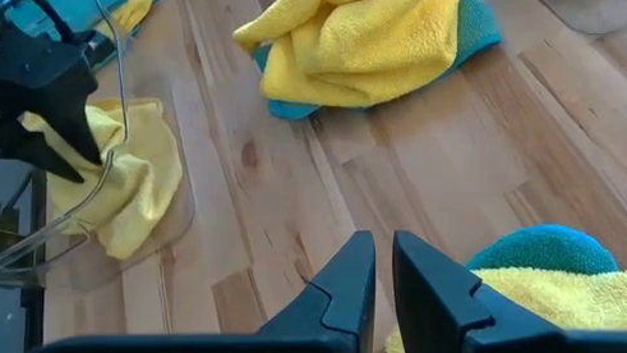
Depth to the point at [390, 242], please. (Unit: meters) around 0.304 meters
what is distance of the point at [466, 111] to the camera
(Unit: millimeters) around 320 millimeters
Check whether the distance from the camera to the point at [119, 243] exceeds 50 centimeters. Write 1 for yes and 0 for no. 0
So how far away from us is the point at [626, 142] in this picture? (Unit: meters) around 0.261 meters
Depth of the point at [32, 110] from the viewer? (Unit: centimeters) around 32.9 centimeters
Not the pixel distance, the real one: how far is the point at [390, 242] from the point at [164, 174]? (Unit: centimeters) around 23.2 centimeters
